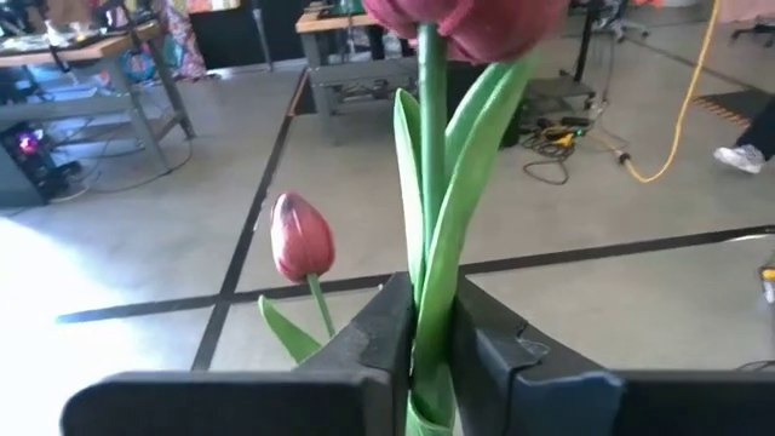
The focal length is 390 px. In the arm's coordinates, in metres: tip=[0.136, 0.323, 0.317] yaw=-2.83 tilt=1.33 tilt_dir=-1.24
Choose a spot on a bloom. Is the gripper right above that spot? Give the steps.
Bloom: at (466, 24)
Going straight down, the gripper lands at: (427, 290)
Error right in the image ≈ 0.010 m
Error up in the image ≈ 0.005 m
Image right, in the arm's axes = (cos(yaw), sin(yaw)) = (cos(-2.83), sin(-2.83)) = (-0.952, -0.307)
Image up, in the arm's axes = (-sin(yaw), cos(yaw)) = (0.307, -0.952)
Move = error right × image right + error up × image up = 0.010 × (-0.952, -0.307) + 0.005 × (0.307, -0.952) = (-0.008, -0.008) m
New position = tip + move = (0.136, 0.323) + (-0.008, -0.008) = (0.128, 0.315) m
Length of the move = √((-0.008)² + (-0.008)²) = 0.011 m
Lined up (within 0.02 m)? 0.011 < 0.02, so yes
